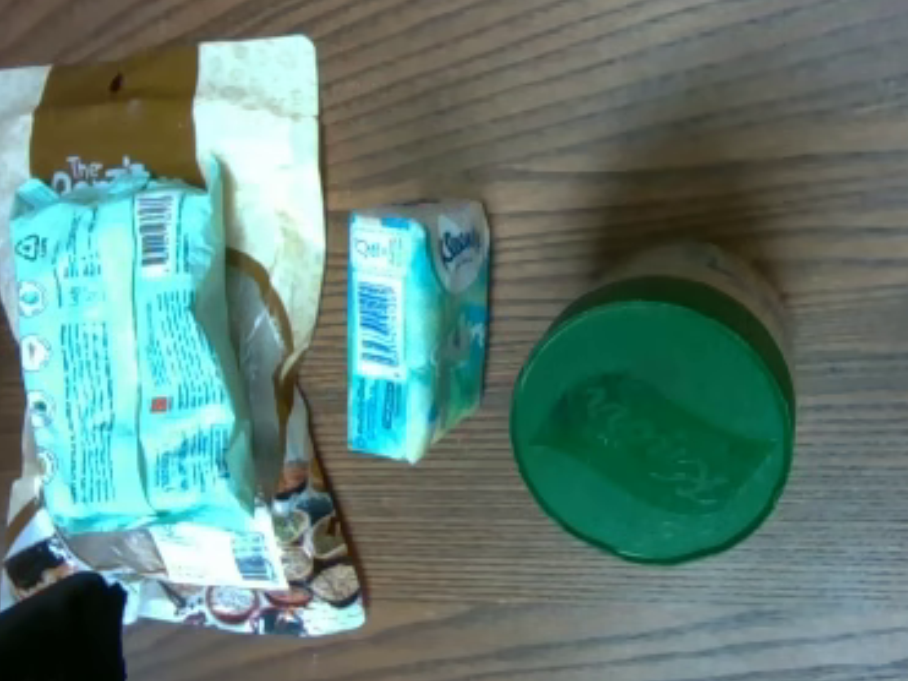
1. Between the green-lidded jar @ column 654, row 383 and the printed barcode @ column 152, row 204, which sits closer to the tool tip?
the green-lidded jar
